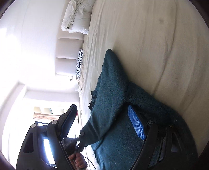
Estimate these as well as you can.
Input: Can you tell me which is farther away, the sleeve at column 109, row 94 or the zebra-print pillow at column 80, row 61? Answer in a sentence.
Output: Of the sleeve at column 109, row 94 and the zebra-print pillow at column 80, row 61, the one farther from the camera is the zebra-print pillow.
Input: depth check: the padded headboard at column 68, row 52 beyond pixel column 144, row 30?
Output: Yes.
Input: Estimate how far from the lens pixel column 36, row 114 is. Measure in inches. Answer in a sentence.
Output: Pixel column 36, row 114 has a depth from the camera of 92.0in.
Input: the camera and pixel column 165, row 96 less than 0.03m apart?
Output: No.
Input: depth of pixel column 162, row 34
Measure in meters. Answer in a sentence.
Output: Pixel column 162, row 34 sits 0.076m from the camera.
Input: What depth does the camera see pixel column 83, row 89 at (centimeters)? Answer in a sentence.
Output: From the viewpoint of this photo, pixel column 83, row 89 is 94.4cm away.
